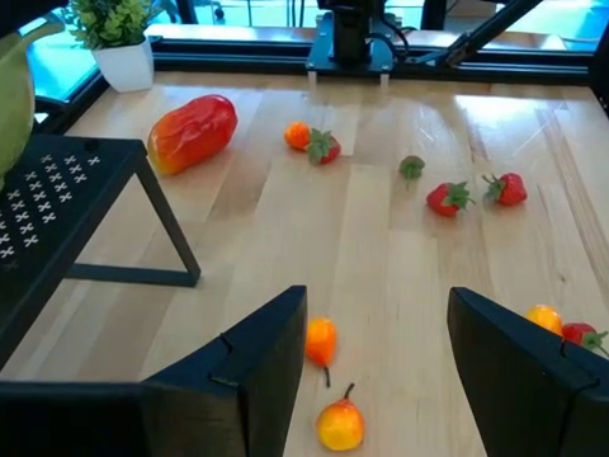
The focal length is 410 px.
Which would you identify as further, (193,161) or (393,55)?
(393,55)

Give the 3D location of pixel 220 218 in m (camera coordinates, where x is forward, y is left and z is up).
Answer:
(0.437, 0.087, 0.010)

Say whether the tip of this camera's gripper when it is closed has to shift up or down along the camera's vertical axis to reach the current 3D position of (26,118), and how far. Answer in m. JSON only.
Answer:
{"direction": "up", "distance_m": 0.074}

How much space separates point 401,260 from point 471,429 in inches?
6.08

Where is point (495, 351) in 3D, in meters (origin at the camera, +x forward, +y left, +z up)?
(0.077, -0.037, -0.024)

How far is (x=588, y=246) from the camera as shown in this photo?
0.372 metres

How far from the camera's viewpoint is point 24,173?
0.257 meters

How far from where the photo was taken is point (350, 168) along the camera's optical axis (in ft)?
1.563

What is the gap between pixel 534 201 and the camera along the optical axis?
418mm

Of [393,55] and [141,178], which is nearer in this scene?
[141,178]

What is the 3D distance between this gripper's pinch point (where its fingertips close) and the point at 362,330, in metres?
0.237

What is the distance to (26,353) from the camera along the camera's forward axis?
1.145 ft

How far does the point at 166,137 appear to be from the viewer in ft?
1.518

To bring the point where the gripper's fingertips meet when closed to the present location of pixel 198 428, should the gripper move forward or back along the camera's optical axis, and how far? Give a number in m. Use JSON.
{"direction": "back", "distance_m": 0.063}

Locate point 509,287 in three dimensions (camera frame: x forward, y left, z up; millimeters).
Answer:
(349, -182, -52)

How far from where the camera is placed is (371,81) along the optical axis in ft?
2.001

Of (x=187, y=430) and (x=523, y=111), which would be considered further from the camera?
(x=523, y=111)

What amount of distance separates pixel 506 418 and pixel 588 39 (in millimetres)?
794

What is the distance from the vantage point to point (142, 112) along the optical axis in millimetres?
594

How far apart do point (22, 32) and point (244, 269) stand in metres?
0.235

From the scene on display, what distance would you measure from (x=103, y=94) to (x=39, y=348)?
420mm

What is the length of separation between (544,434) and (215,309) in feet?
1.065

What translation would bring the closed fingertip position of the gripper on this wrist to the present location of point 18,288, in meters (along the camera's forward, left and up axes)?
(0.091, 0.151, -0.008)

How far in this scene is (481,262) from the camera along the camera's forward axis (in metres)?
0.371

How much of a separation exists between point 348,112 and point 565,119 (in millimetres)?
288

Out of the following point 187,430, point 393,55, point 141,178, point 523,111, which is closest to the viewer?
point 187,430

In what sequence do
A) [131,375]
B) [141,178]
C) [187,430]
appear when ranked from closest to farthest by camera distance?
[187,430]
[141,178]
[131,375]
